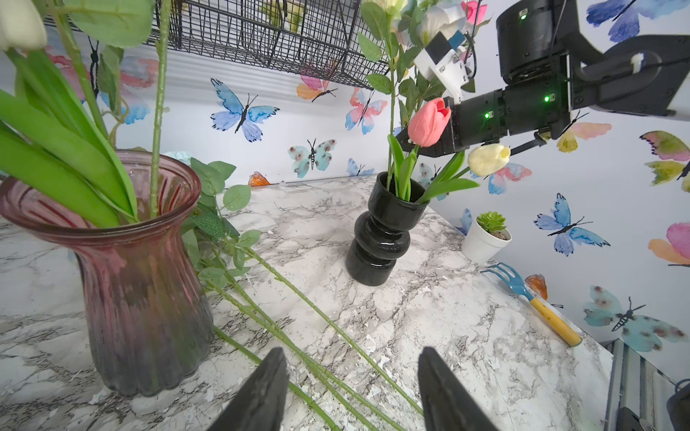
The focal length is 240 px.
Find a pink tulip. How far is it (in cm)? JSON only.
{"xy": [429, 120], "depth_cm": 23.4}
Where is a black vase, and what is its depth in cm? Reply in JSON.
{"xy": [384, 223], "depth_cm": 37.9}
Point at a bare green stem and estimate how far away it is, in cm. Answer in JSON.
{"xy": [221, 334], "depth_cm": 31.2}
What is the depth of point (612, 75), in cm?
20.0
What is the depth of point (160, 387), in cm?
24.1
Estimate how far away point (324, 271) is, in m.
0.45
